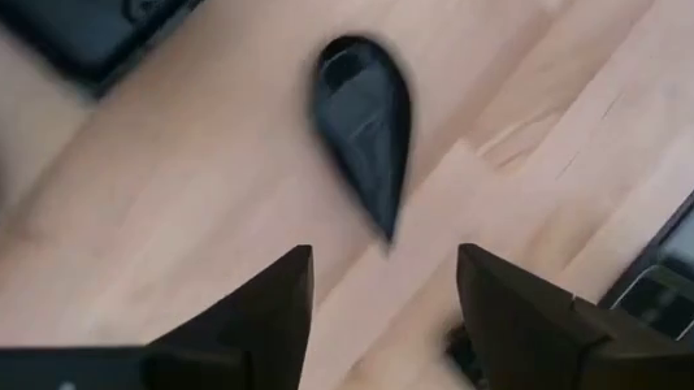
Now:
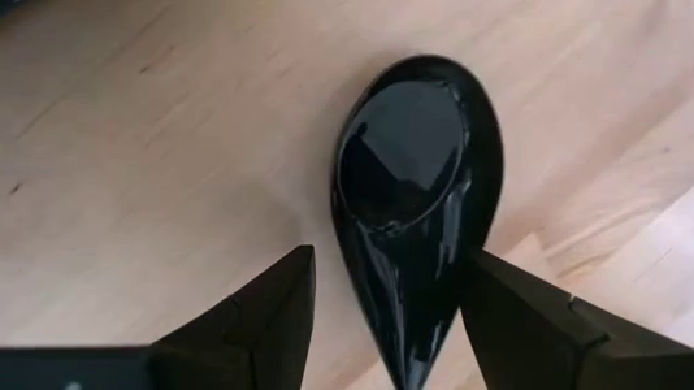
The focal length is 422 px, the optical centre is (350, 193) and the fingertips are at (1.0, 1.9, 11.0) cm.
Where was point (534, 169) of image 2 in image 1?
[449, 93]
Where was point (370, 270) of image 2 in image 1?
[342, 163]
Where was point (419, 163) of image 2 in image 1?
[357, 97]
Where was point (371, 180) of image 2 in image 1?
[332, 106]
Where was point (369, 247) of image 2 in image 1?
[340, 147]
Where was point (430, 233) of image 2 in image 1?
[374, 133]
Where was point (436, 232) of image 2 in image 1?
[378, 133]
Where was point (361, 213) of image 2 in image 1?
[332, 129]
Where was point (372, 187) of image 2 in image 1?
[336, 113]
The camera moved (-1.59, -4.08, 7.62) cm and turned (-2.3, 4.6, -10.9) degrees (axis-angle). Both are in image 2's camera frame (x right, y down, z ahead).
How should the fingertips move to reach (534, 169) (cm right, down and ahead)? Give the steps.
Same point in image 1: (449, 93)
Lens distortion: small
Corrected for the turn = (449, 93) rotated by (2.3, -4.6, 10.9) degrees = (433, 94)
Parallax in x = 433 − 534 = -101 px
Pixels from centre = 433 − 350 = 83 px
Depth = (focal length × move right − pixels from centre × move ahead) ÷ parallax = (422 × (-1.59) − 83 × 7.62) ÷ (-101) = (-670.98 − 632.46) ÷ (-101) = -1303.44 ÷ (-101) = 12.9 cm
Right of the camera = (x − centre x) × depth ÷ focal length = (534 − 350) × 12.9 ÷ 422 = 5.6 cm
Down from the camera = (y − centre y) × depth ÷ focal length = (169 − 193) × 12.9 ÷ 422 = -0.7 cm
From the fingertips = (right, down, depth) − fingertips = (5.6, -0.7, 12.9) − (1.0, 1.9, 11.0) = (4.6, -2.6, 1.9) cm
Would closing now pinch that exact spot? no
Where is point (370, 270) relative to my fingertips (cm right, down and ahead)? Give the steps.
Same point in image 1: (342, 163)
Lens distortion: small
Corrected for the turn = (342, 163) rotated by (2.3, -4.6, 10.9) degrees = (316, 142)
Parallax in y = 142 − 270 = -128 px
Pixels from centre = 142 − 193 = -51 px
Depth = (focal length × move down − pixels from centre × move ahead) ÷ parallax = (422 × (-4.08) − (-51) × 7.62) ÷ (-128) = (-1721.76 − (-388.62)) ÷ (-128) = -1333.14 ÷ (-128) = 10.4 cm
Right of the camera = (x − centre x) × depth ÷ focal length = (370 − 350) × 10.4 ÷ 422 = 0.5 cm
Down from the camera = (y − centre y) × depth ÷ focal length = (270 − 193) × 10.4 ÷ 422 = 1.9 cm
From the fingertips = (right, down, depth) − fingertips = (0.5, 1.9, 10.4) − (1.0, 1.9, 11.0) = (-0.5, 0.0, -0.6) cm
Would closing now pinch that exact spot? yes
